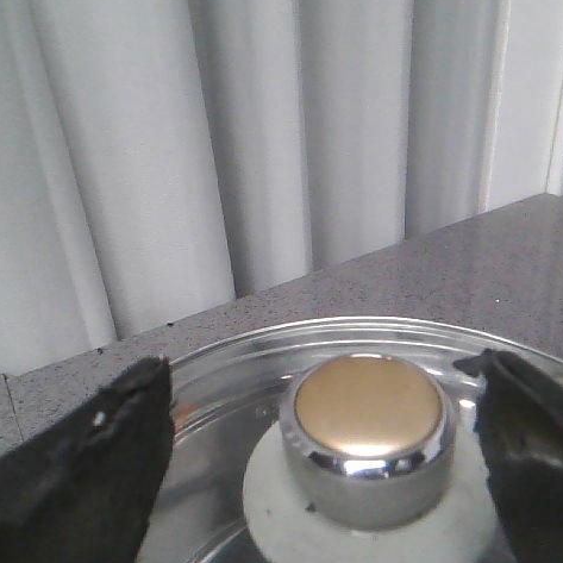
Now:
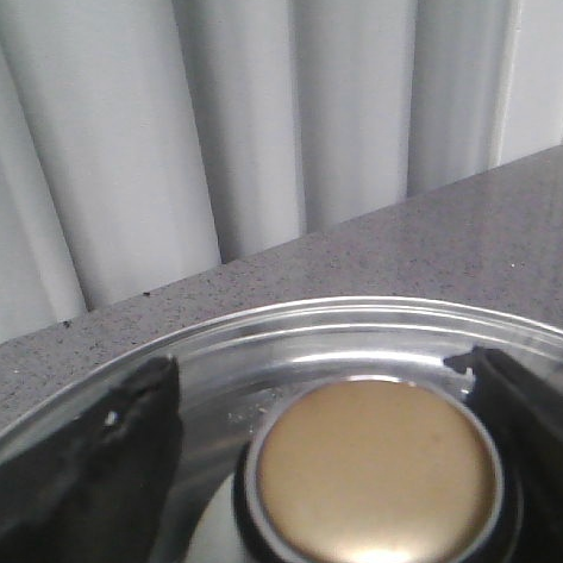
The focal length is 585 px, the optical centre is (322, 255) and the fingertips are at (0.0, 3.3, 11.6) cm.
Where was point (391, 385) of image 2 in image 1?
[377, 359]
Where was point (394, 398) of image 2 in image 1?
[380, 365]
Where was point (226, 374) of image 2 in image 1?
[241, 382]
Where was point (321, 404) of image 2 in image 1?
[332, 370]
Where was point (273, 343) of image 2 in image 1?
[284, 356]
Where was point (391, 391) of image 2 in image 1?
[378, 361]
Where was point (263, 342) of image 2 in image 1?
[275, 355]
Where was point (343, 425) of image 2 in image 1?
[344, 380]
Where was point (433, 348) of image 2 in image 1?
[426, 358]
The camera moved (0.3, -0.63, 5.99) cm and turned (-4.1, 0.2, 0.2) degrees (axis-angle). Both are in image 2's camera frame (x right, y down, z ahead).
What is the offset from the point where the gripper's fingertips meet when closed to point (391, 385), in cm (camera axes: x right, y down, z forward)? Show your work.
Match in image 1: (377, 359)
Lens distortion: small
Without the rotation = (377, 359) rotated by (4.1, -0.2, -0.2) degrees = (375, 316)
Shift in y = 316 - 385 = -69 px
Pixels from centre = 316 - 255 = 61 px
Depth = (focal length * move down - pixels from centre * move ahead) / shift = (585 * (-0.63) - 61 * 5.99) / (-69) = (-368.55 - 365.39) / (-69) = -733.94 / (-69) = 10.6 cm
Right of the camera = (x - centre x) * depth / focal length = (391 - 322) * 10.6 / 585 = 1.3 cm
Down from the camera = (y - centre y) * depth / focal length = (385 - 255) * 10.6 / 585 = 2.4 cm
From the fingertips = (right, down, depth) - fingertips = (1.3, 2.4, 10.6) - (0.0, 3.3, 11.6) = (1.3, -0.9, -1.0) cm
Between the fingers? maybe
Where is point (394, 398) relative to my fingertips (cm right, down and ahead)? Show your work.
Match in image 1: (380, 365)
Lens distortion: small
Without the rotation = (380, 365) rotated by (4.1, -0.2, -0.2) degrees = (378, 322)
Shift in y = 322 - 398 = -76 px
Pixels from centre = 322 - 255 = 67 px
Depth = (focal length * move down - pixels from centre * move ahead) / shift = (585 * (-0.63) - 67 * 5.99) / (-76) = (-368.55 - 401.33) / (-76) = -769.88 / (-76) = 10.1 cm
Right of the camera = (x - centre x) * depth / focal length = (394 - 322) * 10.1 / 585 = 1.2 cm
Down from the camera = (y - centre y) * depth / focal length = (398 - 255) * 10.1 / 585 = 2.5 cm
From the fingertips = (right, down, depth) - fingertips = (1.2, 2.5, 10.1) - (0.0, 3.3, 11.6) = (1.2, -0.8, -1.5) cm
Between the fingers? maybe
